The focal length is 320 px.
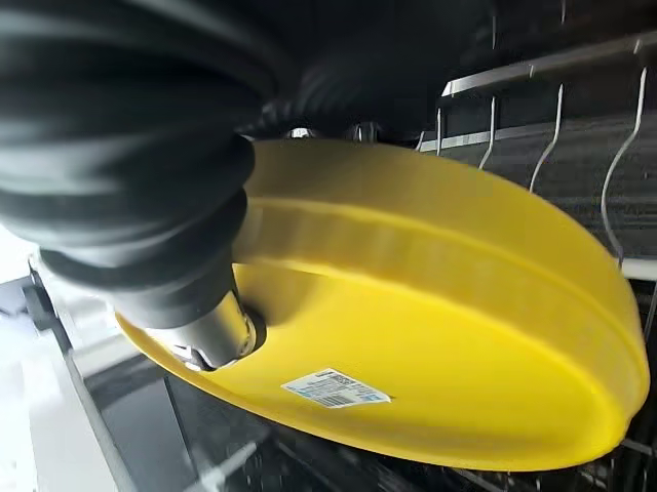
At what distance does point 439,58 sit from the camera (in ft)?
0.247

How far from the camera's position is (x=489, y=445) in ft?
0.545

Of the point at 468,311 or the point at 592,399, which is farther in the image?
the point at 592,399

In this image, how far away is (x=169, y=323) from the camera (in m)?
0.079

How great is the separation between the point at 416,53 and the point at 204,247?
0.062 m

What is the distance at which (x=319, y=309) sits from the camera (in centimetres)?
12.2

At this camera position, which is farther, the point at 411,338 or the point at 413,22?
the point at 411,338

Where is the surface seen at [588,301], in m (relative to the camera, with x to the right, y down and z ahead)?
(0.068, 0.010, 0.079)

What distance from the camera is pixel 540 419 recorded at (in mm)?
135

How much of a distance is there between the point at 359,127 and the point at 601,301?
0.258 ft

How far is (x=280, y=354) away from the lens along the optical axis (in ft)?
0.558

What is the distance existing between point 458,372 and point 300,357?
0.075m

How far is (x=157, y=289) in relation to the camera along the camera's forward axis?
6.1cm

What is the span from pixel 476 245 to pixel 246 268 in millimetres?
73

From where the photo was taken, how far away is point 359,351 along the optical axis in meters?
0.143

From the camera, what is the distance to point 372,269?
6.9 cm

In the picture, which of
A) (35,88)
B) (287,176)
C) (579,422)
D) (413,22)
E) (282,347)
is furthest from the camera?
(282,347)

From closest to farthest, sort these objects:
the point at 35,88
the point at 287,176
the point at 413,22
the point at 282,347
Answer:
the point at 35,88 → the point at 413,22 → the point at 287,176 → the point at 282,347

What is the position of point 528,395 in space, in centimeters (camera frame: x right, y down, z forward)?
(8.4, 5.1, 12.5)

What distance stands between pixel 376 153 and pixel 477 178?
0.090ft

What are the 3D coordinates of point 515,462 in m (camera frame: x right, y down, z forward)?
(0.096, 0.094, 0.152)

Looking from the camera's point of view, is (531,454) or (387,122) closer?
(387,122)

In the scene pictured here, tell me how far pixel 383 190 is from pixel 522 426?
0.138 metres
